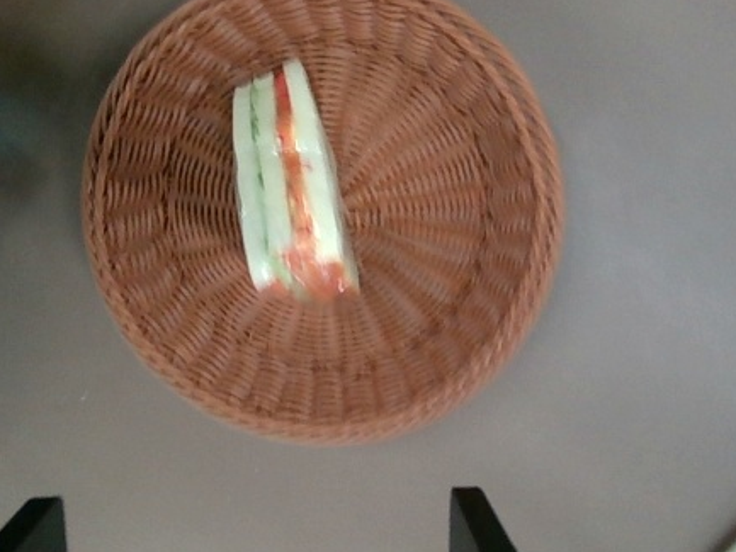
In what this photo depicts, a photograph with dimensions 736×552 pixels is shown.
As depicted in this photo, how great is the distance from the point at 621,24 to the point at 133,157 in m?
0.320

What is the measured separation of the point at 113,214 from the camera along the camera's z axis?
1.346 feet

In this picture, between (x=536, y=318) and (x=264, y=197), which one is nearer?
(x=264, y=197)

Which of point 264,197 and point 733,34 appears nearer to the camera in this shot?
point 264,197

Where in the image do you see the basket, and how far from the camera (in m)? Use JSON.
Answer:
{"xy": [486, 109], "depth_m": 0.410}

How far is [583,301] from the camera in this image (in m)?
0.455

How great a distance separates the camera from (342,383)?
44.6 centimetres

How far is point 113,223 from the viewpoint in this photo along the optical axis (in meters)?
0.412

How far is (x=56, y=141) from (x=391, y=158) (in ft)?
0.743

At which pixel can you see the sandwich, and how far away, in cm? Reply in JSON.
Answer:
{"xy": [291, 180], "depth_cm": 35.9}

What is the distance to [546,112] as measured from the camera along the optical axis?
43.0 centimetres

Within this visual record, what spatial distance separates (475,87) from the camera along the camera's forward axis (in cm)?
40.4

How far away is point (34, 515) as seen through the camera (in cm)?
13.3

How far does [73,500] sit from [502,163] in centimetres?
39.9

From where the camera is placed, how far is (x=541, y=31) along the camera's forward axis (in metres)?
0.420

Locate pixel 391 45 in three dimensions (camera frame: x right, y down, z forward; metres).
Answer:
(0.015, -0.144, 0.409)

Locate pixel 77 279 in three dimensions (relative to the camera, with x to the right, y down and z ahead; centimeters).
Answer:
(-20.5, 0.2, 45.9)

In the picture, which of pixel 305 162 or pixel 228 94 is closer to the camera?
pixel 305 162

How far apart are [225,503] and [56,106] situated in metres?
0.308
